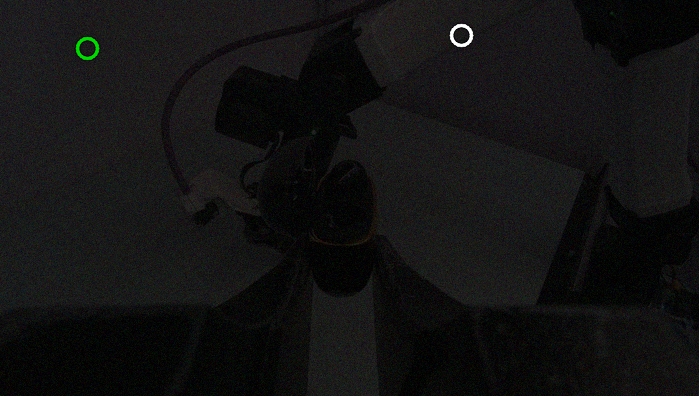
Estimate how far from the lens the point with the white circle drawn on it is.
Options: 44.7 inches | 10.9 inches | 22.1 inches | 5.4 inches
10.9 inches
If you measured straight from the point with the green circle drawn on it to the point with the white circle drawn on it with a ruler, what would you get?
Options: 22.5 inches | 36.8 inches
22.5 inches
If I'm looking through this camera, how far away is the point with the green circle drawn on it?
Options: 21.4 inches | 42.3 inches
21.4 inches
